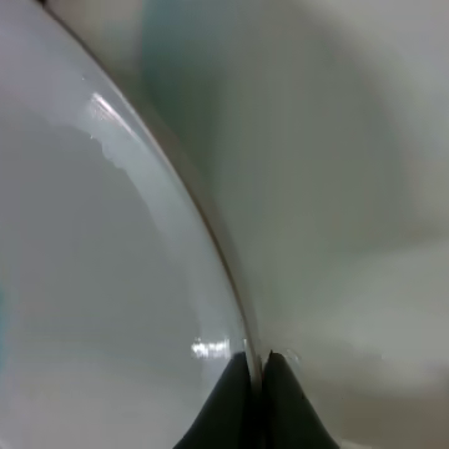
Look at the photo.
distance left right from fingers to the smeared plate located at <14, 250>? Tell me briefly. Looks like 7.9 centimetres to the left.
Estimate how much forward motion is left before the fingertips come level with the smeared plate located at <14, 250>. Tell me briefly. 4.2 centimetres more.
